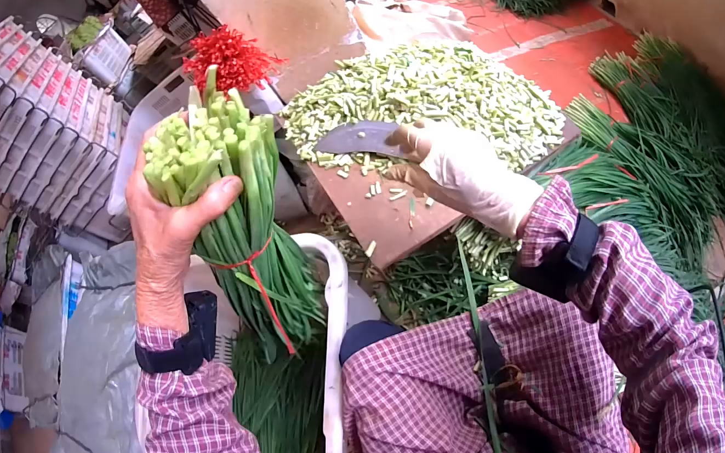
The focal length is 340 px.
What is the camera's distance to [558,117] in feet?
1.572

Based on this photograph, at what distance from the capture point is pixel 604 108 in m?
0.841

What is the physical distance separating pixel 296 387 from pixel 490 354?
49.5 cm

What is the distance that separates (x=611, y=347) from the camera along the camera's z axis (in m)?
0.246

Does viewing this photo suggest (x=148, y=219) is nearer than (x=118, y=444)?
Yes

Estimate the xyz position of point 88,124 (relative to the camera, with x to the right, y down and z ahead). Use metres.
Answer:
(-1.123, -0.472, 1.014)

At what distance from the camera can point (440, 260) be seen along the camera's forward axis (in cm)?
74.9

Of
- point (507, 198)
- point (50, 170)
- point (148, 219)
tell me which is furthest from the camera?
point (50, 170)

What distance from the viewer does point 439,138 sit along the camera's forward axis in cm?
30.7

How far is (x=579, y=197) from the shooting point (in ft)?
1.934

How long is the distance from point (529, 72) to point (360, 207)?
95.3cm

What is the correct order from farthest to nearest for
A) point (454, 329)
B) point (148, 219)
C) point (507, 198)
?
point (454, 329) > point (507, 198) > point (148, 219)

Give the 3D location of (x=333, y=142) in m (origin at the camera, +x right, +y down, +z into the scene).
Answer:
(-0.048, -0.146, 0.568)

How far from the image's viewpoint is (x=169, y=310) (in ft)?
0.771

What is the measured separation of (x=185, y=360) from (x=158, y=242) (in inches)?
4.16

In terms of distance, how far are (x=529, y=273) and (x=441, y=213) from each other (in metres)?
0.193

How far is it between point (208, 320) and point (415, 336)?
0.268m

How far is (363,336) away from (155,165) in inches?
13.91

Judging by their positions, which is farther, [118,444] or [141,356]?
[118,444]

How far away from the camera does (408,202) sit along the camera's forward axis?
487 mm

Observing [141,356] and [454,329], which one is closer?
[141,356]

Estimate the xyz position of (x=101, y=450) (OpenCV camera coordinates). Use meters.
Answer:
(-0.634, 0.536, 0.492)

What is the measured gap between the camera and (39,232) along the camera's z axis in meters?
1.155
